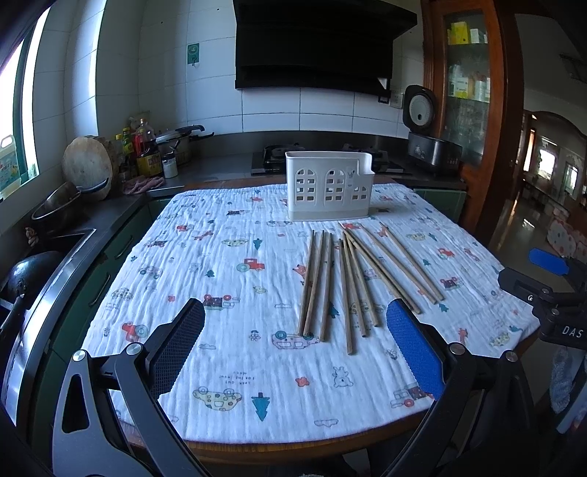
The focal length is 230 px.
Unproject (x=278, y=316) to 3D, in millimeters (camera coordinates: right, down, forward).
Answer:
(-23, 103, 283)

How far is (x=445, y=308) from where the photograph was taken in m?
0.277

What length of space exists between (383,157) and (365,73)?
1.715 feet

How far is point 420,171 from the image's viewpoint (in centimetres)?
104.8

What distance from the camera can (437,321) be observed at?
0.845ft

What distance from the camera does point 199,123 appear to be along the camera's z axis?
1110 millimetres

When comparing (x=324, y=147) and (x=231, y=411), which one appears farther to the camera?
(x=324, y=147)

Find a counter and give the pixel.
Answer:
[330, 446]

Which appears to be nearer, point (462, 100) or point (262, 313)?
point (262, 313)

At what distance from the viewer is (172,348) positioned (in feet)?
0.234

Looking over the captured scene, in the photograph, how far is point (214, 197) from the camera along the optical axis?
0.626 meters

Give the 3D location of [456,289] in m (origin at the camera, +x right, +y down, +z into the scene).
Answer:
(0.274, 0.089, 0.307)

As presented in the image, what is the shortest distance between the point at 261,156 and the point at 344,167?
0.758 metres

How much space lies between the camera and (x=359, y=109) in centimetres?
119.5

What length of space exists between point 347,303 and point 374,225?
0.257m

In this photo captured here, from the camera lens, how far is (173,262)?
367 mm

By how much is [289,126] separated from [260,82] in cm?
31.9

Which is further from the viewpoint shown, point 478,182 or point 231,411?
point 478,182
